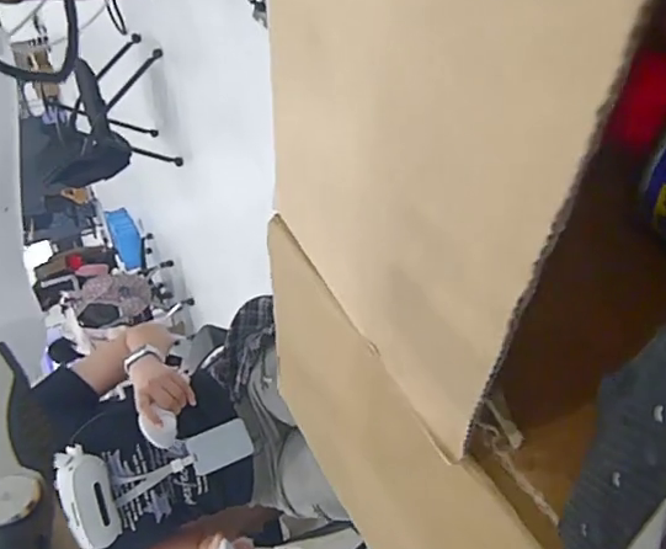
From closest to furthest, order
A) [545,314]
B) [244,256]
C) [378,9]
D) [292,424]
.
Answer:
[378,9], [545,314], [292,424], [244,256]

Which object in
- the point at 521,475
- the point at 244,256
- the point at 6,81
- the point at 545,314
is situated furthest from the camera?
the point at 244,256

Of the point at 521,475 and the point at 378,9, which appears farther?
the point at 521,475

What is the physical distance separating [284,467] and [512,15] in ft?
3.621

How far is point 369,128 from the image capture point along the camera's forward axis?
0.440 ft

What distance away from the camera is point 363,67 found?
5.05 inches

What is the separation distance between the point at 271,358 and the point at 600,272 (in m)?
0.903

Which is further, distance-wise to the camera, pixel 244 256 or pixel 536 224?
pixel 244 256

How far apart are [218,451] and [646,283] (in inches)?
41.63

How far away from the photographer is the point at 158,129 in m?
3.691

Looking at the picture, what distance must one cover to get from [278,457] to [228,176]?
1.938 m

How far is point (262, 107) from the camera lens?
7.410ft

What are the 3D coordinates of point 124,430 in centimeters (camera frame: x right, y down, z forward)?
(-40.9, 30.0, 110.4)

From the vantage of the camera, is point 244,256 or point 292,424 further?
point 244,256

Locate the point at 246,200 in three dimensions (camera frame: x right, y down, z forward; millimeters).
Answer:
(-418, -334, 2720)

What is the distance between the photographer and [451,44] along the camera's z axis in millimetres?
101

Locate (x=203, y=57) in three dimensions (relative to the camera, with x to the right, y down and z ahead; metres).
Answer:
(-0.581, -0.938, 2.604)

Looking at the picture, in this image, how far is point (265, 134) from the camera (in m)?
2.321

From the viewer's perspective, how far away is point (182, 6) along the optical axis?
2634 millimetres

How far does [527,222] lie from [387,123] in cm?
4.3

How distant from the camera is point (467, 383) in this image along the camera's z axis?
13.0cm

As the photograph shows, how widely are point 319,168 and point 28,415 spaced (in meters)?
0.097

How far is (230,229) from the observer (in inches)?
119.95
